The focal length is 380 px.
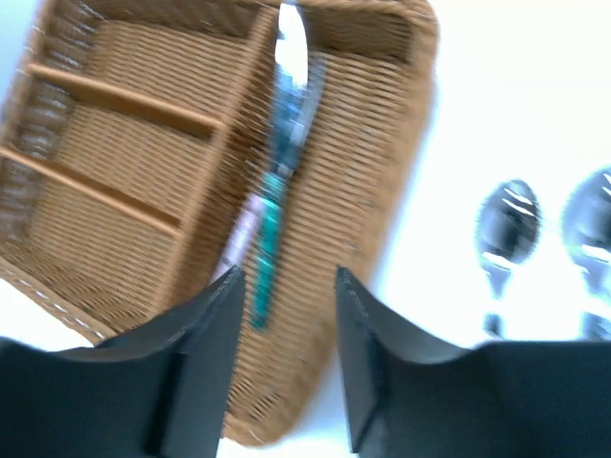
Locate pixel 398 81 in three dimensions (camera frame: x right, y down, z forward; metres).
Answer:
(0.066, -0.105, 0.267)

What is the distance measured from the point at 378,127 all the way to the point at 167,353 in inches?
9.29

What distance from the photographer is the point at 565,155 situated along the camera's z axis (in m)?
0.23

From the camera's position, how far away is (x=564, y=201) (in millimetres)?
228

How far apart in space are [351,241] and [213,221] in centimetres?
10.3

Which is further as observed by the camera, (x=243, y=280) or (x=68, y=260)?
(x=68, y=260)

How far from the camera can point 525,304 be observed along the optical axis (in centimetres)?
22.8

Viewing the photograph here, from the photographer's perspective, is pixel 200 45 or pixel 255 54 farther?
pixel 200 45

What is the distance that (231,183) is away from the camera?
282 millimetres

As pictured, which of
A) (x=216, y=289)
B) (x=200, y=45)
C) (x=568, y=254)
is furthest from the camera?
(x=200, y=45)

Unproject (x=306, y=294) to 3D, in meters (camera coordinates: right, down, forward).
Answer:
(0.001, 0.048, 0.272)

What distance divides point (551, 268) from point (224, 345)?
0.21 m

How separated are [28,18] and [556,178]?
563 millimetres

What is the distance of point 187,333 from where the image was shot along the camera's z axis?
0.08 m

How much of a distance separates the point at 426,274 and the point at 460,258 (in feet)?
0.08

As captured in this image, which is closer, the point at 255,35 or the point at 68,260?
the point at 255,35

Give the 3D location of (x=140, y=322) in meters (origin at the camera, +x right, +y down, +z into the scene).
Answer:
(-0.137, 0.078, 0.310)

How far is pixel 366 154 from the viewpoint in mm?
270

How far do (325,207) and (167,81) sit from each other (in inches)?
8.21

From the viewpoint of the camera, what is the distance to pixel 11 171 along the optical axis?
37.9 centimetres

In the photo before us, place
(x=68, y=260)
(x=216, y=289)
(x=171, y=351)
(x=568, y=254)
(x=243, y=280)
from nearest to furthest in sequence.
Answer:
(x=171, y=351), (x=216, y=289), (x=243, y=280), (x=568, y=254), (x=68, y=260)

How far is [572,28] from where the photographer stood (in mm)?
239

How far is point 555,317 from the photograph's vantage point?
0.22 metres
